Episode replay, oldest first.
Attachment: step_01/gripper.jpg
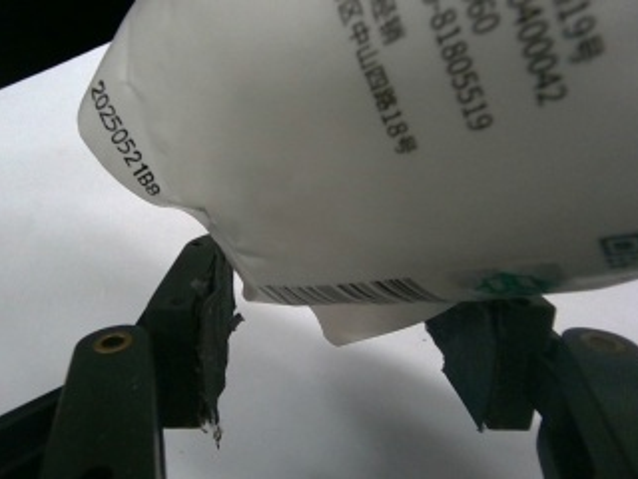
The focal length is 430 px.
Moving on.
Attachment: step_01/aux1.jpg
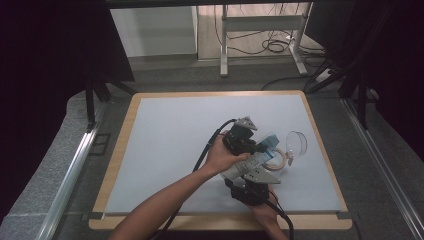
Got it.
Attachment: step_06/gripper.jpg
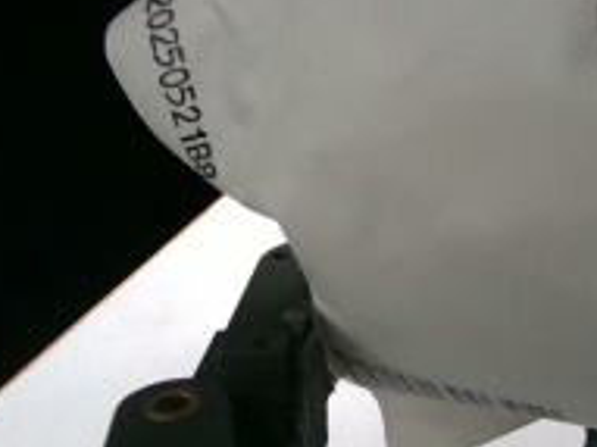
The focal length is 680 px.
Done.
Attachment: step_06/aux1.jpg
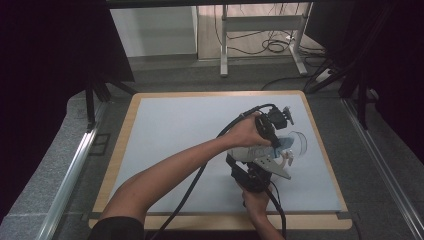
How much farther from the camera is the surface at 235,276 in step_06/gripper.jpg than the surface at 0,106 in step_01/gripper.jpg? 0.115 meters
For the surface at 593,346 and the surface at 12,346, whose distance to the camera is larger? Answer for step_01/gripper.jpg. the surface at 12,346
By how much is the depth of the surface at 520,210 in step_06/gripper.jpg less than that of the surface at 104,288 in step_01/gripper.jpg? 0.115 meters
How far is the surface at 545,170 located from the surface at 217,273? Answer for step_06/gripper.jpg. approximately 0.392 meters
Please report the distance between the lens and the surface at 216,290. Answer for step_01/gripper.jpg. approximately 0.086 meters
